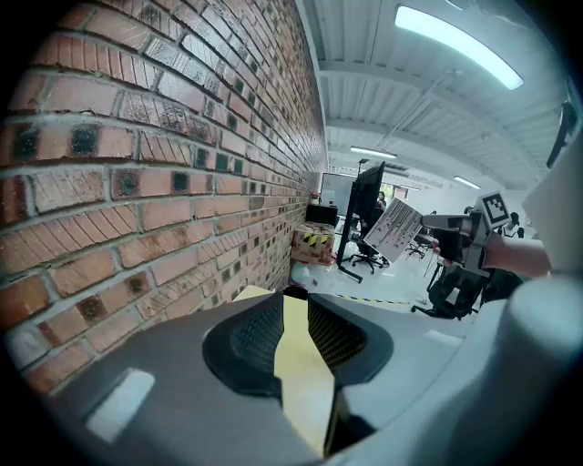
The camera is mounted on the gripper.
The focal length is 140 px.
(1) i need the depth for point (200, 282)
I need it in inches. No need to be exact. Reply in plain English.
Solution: Point (200, 282) lies at roughly 13 in from the camera.
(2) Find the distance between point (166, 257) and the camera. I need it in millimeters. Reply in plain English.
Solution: Point (166, 257) appears at a camera distance of 225 mm.
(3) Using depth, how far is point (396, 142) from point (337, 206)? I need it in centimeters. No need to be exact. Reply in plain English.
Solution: From point (396, 142) to point (337, 206) it is 234 cm.
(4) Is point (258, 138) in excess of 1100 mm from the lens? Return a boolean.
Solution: false
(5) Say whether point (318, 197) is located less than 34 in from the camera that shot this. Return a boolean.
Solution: false
